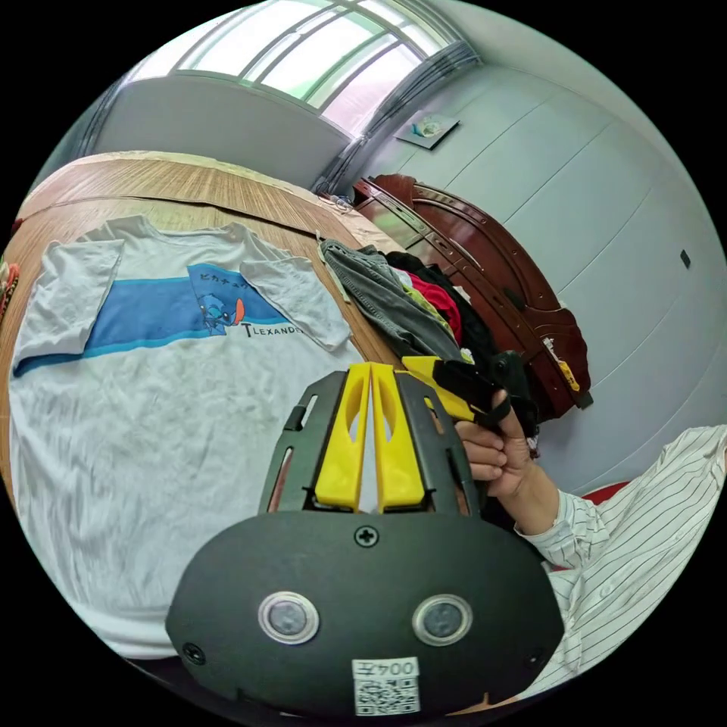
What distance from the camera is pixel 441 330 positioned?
0.734m

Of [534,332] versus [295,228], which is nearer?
[295,228]

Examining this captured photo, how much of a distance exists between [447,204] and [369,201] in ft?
3.130

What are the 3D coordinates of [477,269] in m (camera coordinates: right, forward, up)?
(0.923, 1.512, 0.823)

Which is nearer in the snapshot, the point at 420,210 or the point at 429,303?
the point at 429,303

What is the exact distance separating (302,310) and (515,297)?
1.728 meters

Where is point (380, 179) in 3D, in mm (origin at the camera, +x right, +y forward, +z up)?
(205, 2197, 2570)

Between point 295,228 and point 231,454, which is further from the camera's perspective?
point 295,228

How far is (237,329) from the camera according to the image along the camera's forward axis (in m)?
0.380

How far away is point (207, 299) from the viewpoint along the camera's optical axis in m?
0.369

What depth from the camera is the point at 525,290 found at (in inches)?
55.77

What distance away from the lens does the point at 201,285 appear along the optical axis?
37.5 cm

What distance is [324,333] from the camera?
1.744 feet

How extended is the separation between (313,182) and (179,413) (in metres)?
3.665

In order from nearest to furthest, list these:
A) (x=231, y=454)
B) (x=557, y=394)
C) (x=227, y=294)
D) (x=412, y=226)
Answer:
(x=231, y=454)
(x=227, y=294)
(x=557, y=394)
(x=412, y=226)

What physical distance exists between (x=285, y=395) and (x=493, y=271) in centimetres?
196.0

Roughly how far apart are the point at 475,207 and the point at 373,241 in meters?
1.138

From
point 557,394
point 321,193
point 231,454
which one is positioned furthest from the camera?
point 321,193

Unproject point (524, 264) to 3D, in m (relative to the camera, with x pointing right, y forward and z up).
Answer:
(1.366, 1.405, 0.904)

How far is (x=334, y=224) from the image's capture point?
138.7 centimetres

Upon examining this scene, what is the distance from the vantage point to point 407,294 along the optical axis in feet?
2.406

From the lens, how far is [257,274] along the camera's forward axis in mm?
516

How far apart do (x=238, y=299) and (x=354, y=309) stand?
0.408 m
